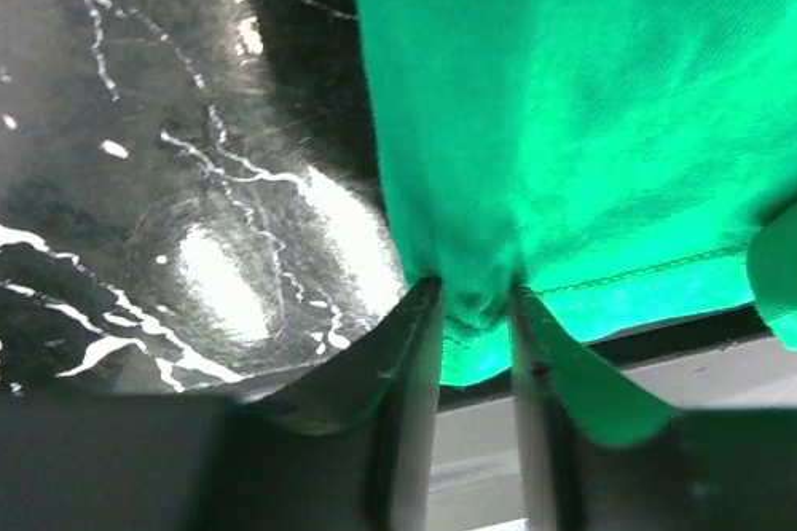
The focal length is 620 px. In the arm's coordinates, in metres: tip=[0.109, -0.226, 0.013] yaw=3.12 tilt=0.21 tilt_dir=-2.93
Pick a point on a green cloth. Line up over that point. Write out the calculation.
Green cloth: pixel (679, 62)
Going straight down, the gripper lands at: (474, 300)
Offset right in the picture ≈ 0.033 m
Offset up in the picture ≈ 0.068 m
Picture right, in the arm's axes = (cos(yaw), sin(yaw)) = (cos(3.12), sin(3.12)) = (-1.000, 0.022)
Picture up, in the arm's axes = (-sin(yaw), cos(yaw)) = (-0.022, -1.000)
Move = offset right · picture right + offset up · picture up = 0.033 · (-1.000, 0.022) + 0.068 · (-0.022, -1.000) = (-0.034, -0.067) m
New position = tip + move = (0.109, -0.226) + (-0.034, -0.067) = (0.075, -0.293) m
Length of the move = √((-0.034)² + (-0.067)²) = 0.075 m
Already lined up (within 0.02 m)? 0.075 ≥ 0.02, so no
